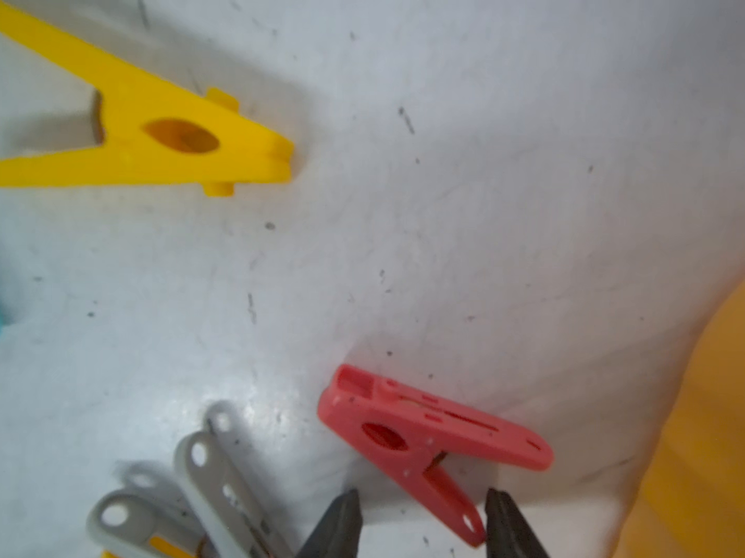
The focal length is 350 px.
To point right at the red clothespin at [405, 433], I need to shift 0.005 meters left and 0.031 meters up.
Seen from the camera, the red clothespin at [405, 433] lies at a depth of 0.077 meters.
